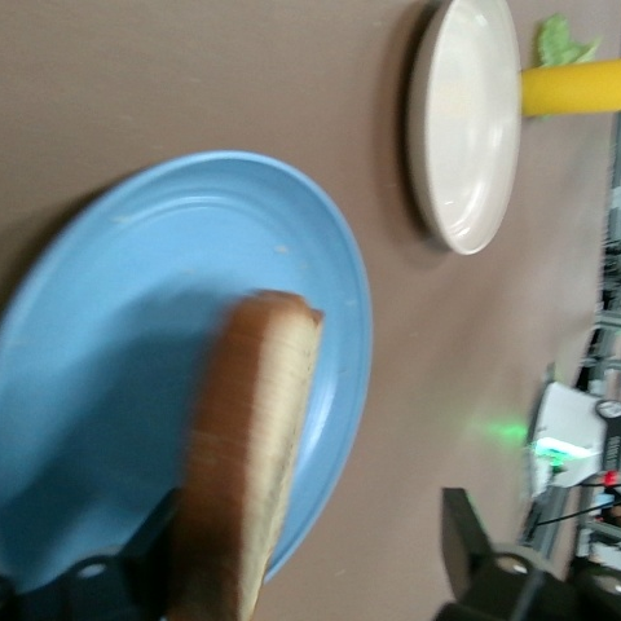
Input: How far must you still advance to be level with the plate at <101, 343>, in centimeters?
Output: 1.3 centimeters
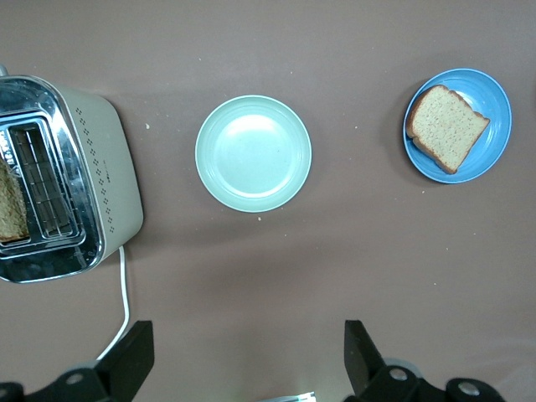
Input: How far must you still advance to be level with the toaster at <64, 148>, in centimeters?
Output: 22.8 centimeters
